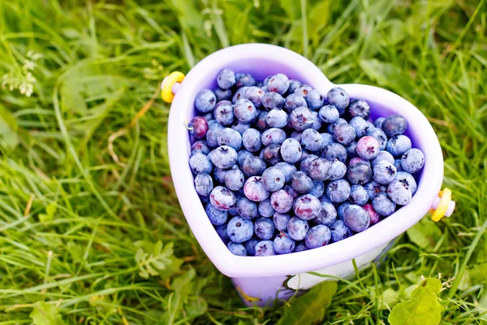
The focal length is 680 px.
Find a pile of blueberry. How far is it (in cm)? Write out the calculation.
Pixel: (295, 163)
Edge pixels: (192, 150), (415, 181)
Apparent size = sqrt((415 - 192)^2 + (181 - 150)^2) = 225 px
Actual size ≈ 13.0 cm
Depth = focal length * actual size / apparent size = 680 * 13.0 / 225 = 39.3 cm
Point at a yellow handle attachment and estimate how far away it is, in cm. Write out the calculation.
Pixel: (441, 205)
Edge pixels: (435, 221), (449, 188)
Apparent size = sqrt((449 - 435)^2 + (221 - 188)^2) = 36 px
Actual size ≈ 2.0 cm
Depth = focal length * actual size / apparent size = 680 * 2.0 / 36 = 37.8 cm
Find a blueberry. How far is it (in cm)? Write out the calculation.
Pixel: (307, 207)
Edge pixels: (293, 209), (321, 205)
Apparent size = sqrt((321 - 293)^2 + (209 - 205)^2) = 28 px
Actual size ≈ 1.5 cm
Depth = focal length * actual size / apparent size = 680 * 1.5 / 28 = 36.4 cm
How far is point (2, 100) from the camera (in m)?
0.55
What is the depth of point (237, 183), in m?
0.39
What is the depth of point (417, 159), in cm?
39.1
